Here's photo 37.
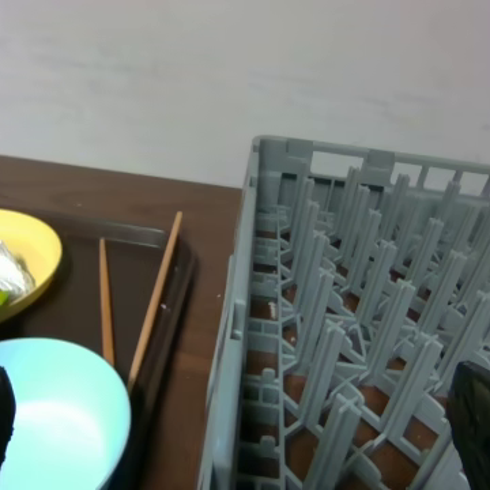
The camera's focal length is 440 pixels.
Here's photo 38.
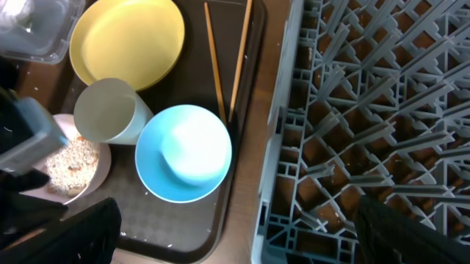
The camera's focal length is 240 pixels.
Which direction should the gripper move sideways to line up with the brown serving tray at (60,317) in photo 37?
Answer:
Left.
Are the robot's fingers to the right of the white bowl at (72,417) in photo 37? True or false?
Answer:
True.
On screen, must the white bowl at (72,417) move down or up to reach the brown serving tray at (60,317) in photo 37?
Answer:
Up.
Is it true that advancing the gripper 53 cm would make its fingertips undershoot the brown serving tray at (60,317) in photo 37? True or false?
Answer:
False.
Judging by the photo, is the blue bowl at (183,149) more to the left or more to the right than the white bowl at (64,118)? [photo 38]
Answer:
Right.
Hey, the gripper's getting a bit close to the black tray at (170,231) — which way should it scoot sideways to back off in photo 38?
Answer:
Right.
